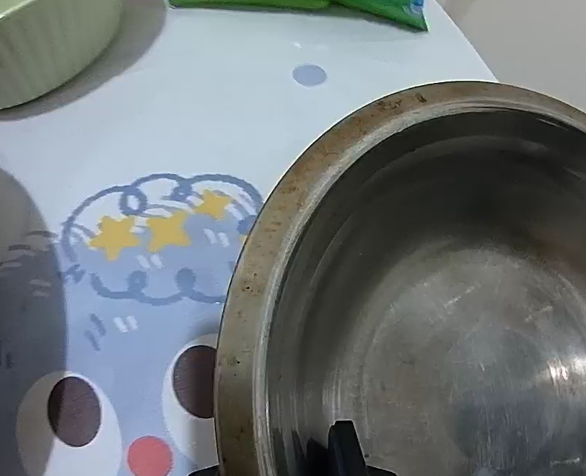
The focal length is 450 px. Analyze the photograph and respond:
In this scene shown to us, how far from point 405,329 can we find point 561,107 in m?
0.094

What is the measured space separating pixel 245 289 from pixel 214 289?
57 millimetres

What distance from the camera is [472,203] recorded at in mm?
144

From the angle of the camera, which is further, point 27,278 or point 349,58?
point 349,58

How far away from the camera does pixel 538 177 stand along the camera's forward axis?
13.9 centimetres

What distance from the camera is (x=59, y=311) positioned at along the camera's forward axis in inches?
5.37

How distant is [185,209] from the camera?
15.6cm

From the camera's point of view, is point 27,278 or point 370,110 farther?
point 27,278

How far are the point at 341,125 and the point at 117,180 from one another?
92mm

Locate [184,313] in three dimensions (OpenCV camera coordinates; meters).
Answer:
(-0.035, 0.024, 0.140)

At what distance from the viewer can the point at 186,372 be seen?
0.132 meters

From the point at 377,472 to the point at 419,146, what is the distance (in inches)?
3.42

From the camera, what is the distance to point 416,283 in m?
0.146

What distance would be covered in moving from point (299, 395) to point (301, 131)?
108 millimetres

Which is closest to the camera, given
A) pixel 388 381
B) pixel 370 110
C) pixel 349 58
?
pixel 370 110

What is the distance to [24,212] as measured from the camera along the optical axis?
151 mm

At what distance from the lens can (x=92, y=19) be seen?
0.156 metres

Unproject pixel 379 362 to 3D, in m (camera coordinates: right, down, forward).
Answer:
(0.028, 0.039, 0.136)

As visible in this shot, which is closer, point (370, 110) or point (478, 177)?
point (370, 110)

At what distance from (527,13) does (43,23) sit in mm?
1128

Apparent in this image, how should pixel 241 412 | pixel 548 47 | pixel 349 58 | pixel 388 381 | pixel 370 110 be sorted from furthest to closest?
pixel 548 47
pixel 349 58
pixel 388 381
pixel 370 110
pixel 241 412

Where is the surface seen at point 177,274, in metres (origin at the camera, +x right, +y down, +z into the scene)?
(-0.039, 0.012, 0.146)

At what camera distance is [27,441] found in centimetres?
11.7
